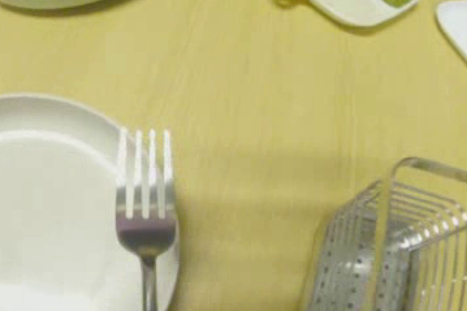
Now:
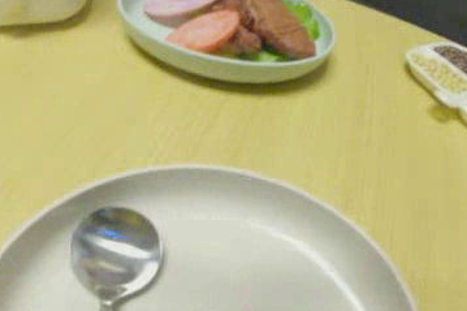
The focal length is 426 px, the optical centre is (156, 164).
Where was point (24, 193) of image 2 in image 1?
out of view
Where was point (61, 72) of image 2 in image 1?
out of view
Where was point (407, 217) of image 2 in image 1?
[217, 112]
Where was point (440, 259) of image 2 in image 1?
[248, 149]
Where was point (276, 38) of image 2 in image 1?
out of view
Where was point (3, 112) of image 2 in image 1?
out of view
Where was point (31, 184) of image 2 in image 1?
out of view
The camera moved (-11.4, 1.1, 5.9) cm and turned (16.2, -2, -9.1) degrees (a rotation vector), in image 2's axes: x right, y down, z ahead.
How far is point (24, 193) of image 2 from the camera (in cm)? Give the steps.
Match in image 1: out of view, so can't triangulate
Estimated depth ≈ 24.7 cm
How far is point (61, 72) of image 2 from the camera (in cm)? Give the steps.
Match in image 1: out of view, so can't triangulate
Estimated depth ≈ 33.9 cm
